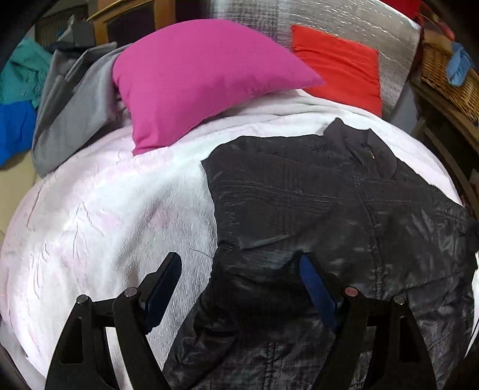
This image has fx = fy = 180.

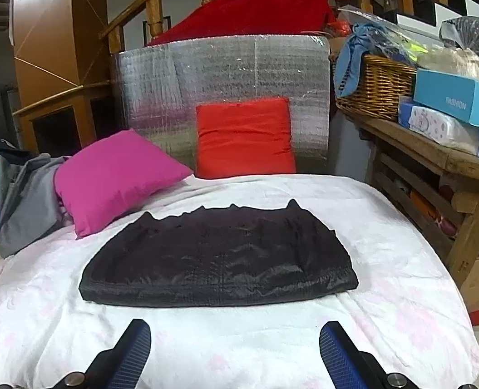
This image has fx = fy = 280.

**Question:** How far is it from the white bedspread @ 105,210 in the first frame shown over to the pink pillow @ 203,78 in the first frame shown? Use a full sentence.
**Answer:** The white bedspread @ 105,210 in the first frame shown and the pink pillow @ 203,78 in the first frame shown are 0.241 m apart.

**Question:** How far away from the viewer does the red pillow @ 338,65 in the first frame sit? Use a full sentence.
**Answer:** The red pillow @ 338,65 in the first frame lies at roughly 0.461 m from the camera.

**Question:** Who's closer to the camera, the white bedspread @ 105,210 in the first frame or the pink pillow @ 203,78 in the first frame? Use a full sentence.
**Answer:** Of the pink pillow @ 203,78 in the first frame and the white bedspread @ 105,210 in the first frame, the one nearer the lens is the white bedspread.

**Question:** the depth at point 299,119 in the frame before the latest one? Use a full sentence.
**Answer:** Along the camera's viewing axis, point 299,119 in the frame before the latest one is 0.326 m out.

